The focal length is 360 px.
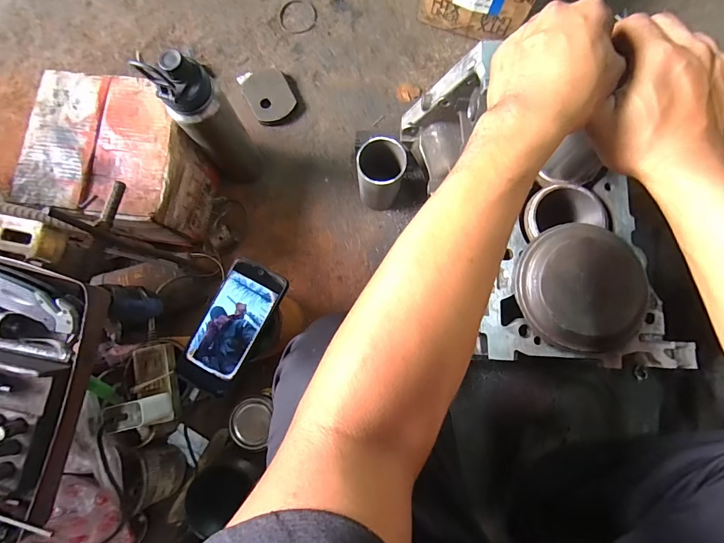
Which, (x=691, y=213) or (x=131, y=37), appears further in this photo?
(x=131, y=37)

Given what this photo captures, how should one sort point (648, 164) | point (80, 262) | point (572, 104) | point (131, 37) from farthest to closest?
point (131, 37) → point (80, 262) → point (648, 164) → point (572, 104)

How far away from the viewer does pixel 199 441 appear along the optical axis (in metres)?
0.620

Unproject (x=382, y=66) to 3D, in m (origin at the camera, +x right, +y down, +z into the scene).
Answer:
(0.042, -0.415, 0.735)

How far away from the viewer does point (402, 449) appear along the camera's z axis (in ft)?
0.629

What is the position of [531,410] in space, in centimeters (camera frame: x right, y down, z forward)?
(28.3, 23.2, 60.5)

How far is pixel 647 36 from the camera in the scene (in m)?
0.264

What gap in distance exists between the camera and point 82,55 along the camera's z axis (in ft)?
2.439

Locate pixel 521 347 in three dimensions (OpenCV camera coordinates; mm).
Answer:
(166, 78, 376)

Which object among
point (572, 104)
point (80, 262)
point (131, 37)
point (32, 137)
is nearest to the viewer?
point (572, 104)

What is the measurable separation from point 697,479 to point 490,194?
305 mm

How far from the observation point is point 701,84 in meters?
0.253

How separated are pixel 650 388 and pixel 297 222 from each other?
2.267 feet

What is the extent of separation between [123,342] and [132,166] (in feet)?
0.922

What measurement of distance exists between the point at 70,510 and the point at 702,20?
4.677 ft

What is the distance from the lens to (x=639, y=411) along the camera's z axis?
0.629 meters

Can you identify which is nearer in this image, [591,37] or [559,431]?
[591,37]

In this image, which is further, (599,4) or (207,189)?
(207,189)

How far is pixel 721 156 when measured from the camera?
0.816ft

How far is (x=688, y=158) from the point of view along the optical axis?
251mm

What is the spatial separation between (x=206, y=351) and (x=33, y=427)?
19.0 cm

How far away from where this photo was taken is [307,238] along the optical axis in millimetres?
683

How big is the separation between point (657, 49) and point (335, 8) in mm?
689
